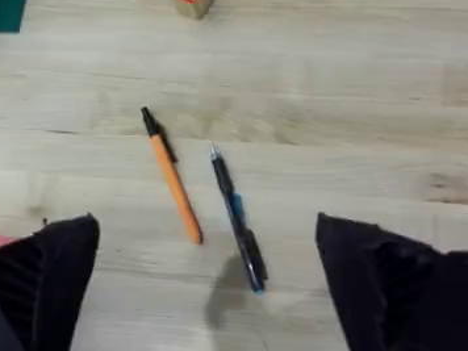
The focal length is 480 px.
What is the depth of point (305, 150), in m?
0.448
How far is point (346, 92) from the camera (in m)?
0.455
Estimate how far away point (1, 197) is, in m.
0.485
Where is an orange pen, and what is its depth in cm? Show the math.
Pixel: (162, 147)
Edges: (144, 106), (200, 242)
Span in the image = √((200 − 144)² + (242 − 106)²) = 147 px
Actual span ≈ 14.7 cm
Distance from the camera = focal length × actual span ÷ span in the image = 480 × 14.7 ÷ 147 = 48.0 cm
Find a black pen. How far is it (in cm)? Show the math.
Pixel: (246, 242)
Edges: (217, 150), (262, 291)
Span in the image = √((262 − 217)² + (291 − 150)²) = 148 px
Actual span ≈ 13.7 cm
Distance from the camera = focal length × actual span ÷ span in the image = 480 × 13.7 ÷ 148 = 44.4 cm
